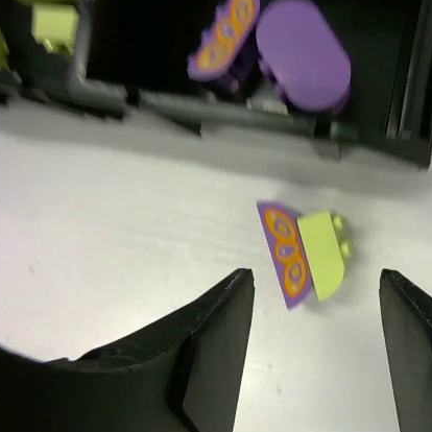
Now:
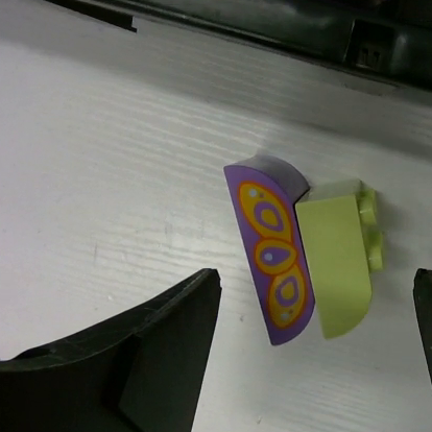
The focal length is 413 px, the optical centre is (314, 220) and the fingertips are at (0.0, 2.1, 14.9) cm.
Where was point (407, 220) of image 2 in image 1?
[362, 233]
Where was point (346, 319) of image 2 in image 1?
[330, 287]
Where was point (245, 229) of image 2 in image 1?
[269, 235]
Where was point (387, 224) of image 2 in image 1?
[349, 234]
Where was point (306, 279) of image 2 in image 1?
[306, 264]
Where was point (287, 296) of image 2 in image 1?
[295, 275]
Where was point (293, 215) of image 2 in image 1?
[296, 227]
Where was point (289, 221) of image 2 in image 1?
[294, 230]
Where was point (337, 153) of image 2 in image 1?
[318, 198]
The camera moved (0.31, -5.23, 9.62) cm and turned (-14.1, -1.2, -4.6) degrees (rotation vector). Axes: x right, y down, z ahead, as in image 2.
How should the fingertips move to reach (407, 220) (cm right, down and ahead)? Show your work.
Match in image 1: (362, 233)
Lens distortion: small
Corrected for the turn = (362, 233) rotated by (14.1, 1.2, 4.6) degrees = (375, 134)
Parallax in y = 134 - 220 = -86 px
Pixels from centre = 134 - 220 = -86 px
Depth = (focal length · move down - pixels from centre · move ahead) / parallax = (413 · (-5.23) - (-86) · 9.62) / (-86) = (-2159.99 - (-827.32)) / (-86) = -1332.67 / (-86) = 15.5 cm
Right of the camera = (x - centre x) · depth / focal length = (407 - 314) · 15.5 / 413 = 3.5 cm
Down from the camera = (y - centre y) · depth / focal length = (220 - 220) · 15.5 / 413 = 0.0 cm
From the fingertips = (right, down, depth) - fingertips = (3.5, 0.0, 15.5) - (0.0, 2.1, 14.9) = (3.5, -2.1, 0.6) cm
Between the fingers? no
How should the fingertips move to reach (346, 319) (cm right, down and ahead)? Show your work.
Match in image 1: (330, 287)
Lens distortion: small
Corrected for the turn = (330, 287) rotated by (14.1, 1.2, 4.6) degrees = (337, 186)
Parallax in y = 186 - 319 = -133 px
Pixels from centre = 186 - 220 = -34 px
Depth = (focal length · move down - pixels from centre · move ahead) / parallax = (413 · (-5.23) - (-34) · 9.62) / (-133) = (-2159.99 - (-327.08)) / (-133) = -1832.91 / (-133) = 13.8 cm
Right of the camera = (x - centre x) · depth / focal length = (346 - 314) · 13.8 / 413 = 1.1 cm
Down from the camera = (y - centre y) · depth / focal length = (319 - 220) · 13.8 / 413 = 3.3 cm
From the fingertips = (right, down, depth) - fingertips = (1.1, 3.3, 13.8) - (0.0, 2.1, 14.9) = (1.1, 1.2, -1.1) cm
Between the fingers? yes
